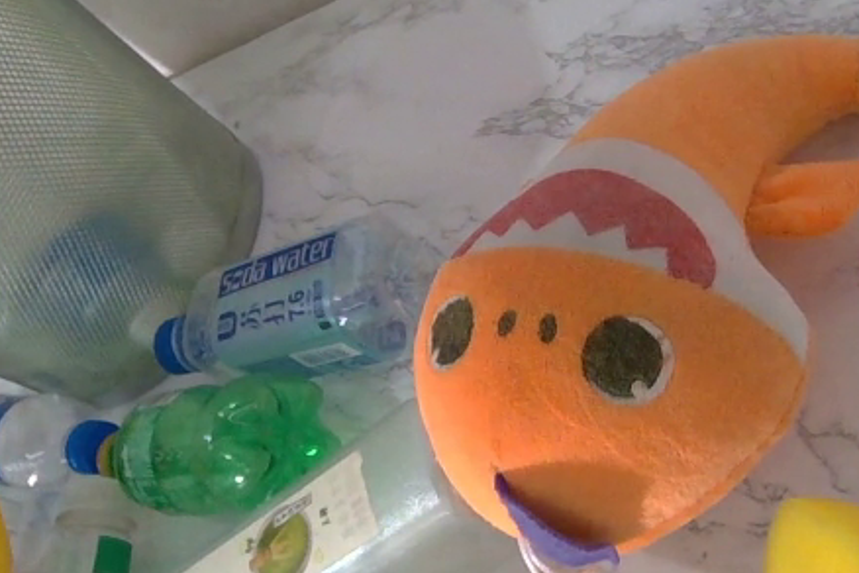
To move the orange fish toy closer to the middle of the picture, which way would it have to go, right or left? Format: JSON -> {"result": "left"}
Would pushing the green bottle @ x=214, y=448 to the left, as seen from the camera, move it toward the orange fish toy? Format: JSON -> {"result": "no"}
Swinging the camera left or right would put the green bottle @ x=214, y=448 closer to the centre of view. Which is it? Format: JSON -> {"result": "left"}
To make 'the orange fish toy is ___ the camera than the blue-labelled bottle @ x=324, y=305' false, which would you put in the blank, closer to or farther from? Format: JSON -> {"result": "farther from"}
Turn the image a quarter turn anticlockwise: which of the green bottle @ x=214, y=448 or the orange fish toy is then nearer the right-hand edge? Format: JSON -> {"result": "the green bottle"}
